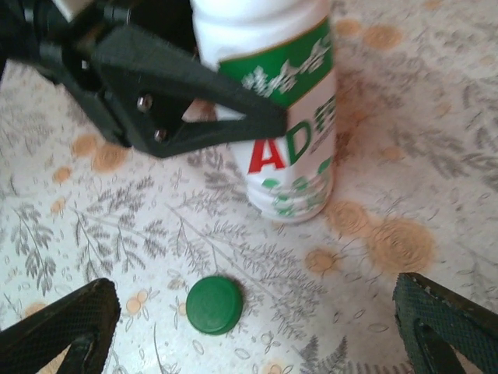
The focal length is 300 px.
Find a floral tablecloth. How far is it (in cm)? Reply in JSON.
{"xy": [436, 117], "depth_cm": 25.3}
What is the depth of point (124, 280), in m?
0.24
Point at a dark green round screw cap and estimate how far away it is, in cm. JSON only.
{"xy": [214, 305], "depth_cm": 21.1}
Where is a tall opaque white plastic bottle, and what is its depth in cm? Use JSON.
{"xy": [292, 116], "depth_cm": 13.6}
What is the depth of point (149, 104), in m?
0.14
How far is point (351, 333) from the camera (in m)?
0.20
